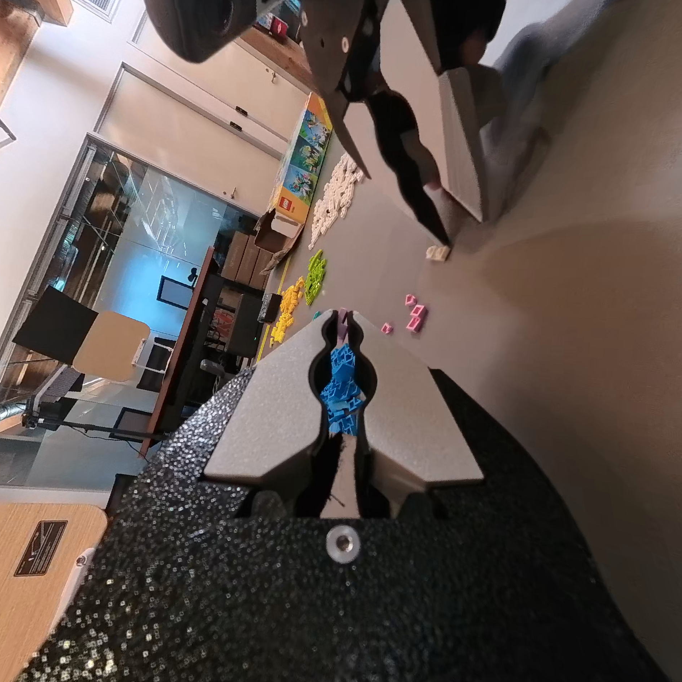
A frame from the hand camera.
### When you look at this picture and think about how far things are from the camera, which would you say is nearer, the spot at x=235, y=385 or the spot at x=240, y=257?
The spot at x=235, y=385.

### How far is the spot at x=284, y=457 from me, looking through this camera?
6.8 cm.

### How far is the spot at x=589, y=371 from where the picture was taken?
9.9 cm.

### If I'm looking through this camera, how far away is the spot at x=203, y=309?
167.7 cm.

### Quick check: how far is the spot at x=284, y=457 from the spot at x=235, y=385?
3.1 cm.

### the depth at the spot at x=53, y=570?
43.4 cm.

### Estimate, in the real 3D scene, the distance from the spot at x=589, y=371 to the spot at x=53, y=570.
70.2 cm.

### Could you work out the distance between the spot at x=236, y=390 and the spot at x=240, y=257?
425.5 cm.

